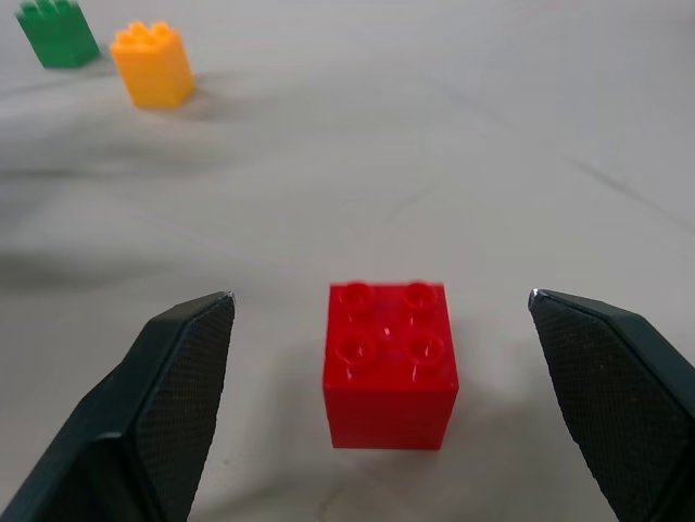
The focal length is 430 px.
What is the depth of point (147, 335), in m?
0.071
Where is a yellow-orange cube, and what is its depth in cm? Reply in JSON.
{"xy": [155, 65], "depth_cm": 24.5}
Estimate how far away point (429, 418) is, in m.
0.104
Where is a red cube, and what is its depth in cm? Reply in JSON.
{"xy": [390, 362], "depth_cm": 9.9}
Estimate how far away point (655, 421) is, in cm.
6.2
